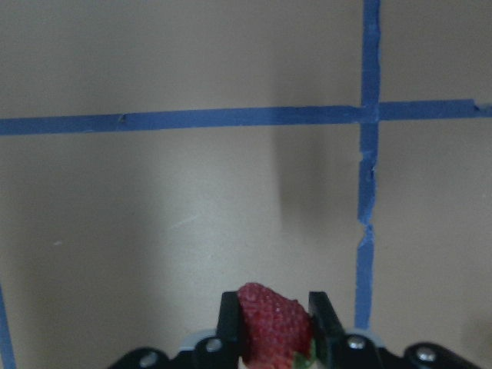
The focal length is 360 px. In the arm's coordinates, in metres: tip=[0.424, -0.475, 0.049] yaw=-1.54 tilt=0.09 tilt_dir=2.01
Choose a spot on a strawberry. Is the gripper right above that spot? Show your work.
Strawberry: at (277, 342)
Where the gripper would land: (274, 314)
Error right in the picture ≈ 0.002 m
Error up in the picture ≈ 0.005 m (measured in the arm's xy plane; from this camera angle, the point appears below the landing spot)
Picture right, in the arm's axes = (cos(yaw), sin(yaw)) = (cos(-1.54), sin(-1.54)) = (0.031, -1.000)
Picture up, in the arm's axes = (-sin(yaw), cos(yaw)) = (1.000, 0.031)
Move = error right * picture right + error up * picture up = 0.002 * (0.031, -1.000) + 0.005 * (1.000, 0.031) = (0.005, -0.002) m
Goal = tip + move = (0.424, -0.475) + (0.005, -0.002) = (0.429, -0.477) m
Distance to move = sqrt(0.005^2 + (-0.002)^2) = 0.005 m
Lined up (within 0.02 m)? 0.005 < 0.02, so yes
